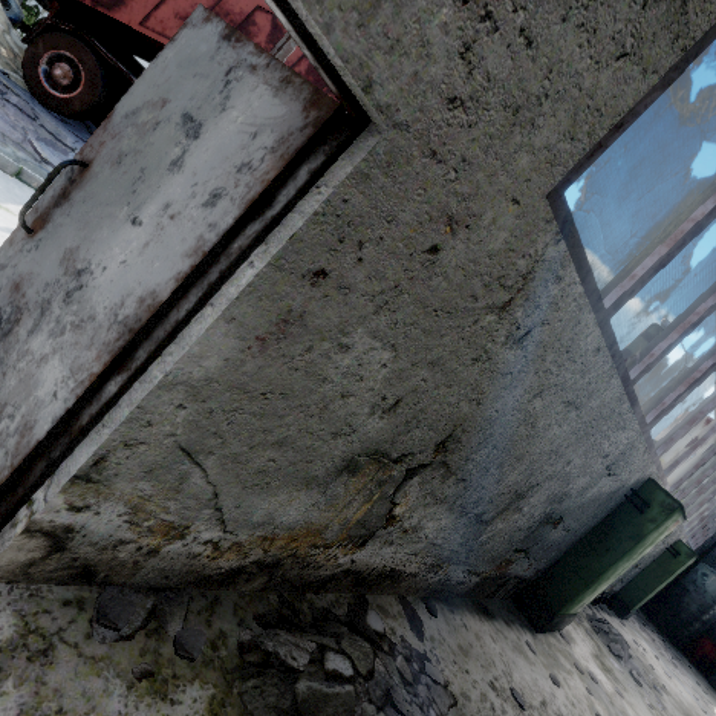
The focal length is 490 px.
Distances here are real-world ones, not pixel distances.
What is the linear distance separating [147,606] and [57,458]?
0.95m

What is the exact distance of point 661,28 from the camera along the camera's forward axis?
1.84m

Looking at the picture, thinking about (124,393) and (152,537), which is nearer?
(124,393)

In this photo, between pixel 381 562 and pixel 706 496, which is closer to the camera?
pixel 381 562

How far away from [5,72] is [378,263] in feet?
32.0

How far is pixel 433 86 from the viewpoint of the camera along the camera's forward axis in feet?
5.03

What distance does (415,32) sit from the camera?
1405 millimetres

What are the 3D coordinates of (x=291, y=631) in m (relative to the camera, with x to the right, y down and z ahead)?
(-0.38, 1.59, 2.87)

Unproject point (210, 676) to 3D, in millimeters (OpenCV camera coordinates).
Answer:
(-680, 1474, 2292)

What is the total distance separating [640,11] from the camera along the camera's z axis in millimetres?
1740

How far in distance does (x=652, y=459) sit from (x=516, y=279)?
15.7 ft

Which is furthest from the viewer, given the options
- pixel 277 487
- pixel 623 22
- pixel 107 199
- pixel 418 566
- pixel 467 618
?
pixel 467 618

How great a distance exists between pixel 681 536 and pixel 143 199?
14.5 meters

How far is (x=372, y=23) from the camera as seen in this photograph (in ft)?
4.38

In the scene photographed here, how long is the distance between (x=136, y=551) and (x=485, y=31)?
2.43 m

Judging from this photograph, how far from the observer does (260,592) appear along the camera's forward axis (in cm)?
300

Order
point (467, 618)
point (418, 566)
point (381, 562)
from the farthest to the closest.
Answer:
point (467, 618) → point (418, 566) → point (381, 562)

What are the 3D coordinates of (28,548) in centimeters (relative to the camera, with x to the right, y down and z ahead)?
(-125, 72, 189)

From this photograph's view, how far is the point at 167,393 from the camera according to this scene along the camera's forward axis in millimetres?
1764

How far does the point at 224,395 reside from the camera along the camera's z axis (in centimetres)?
190

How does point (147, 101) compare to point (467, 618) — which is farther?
point (467, 618)

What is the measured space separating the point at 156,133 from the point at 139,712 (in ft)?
7.66

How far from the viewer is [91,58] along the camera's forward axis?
841 cm
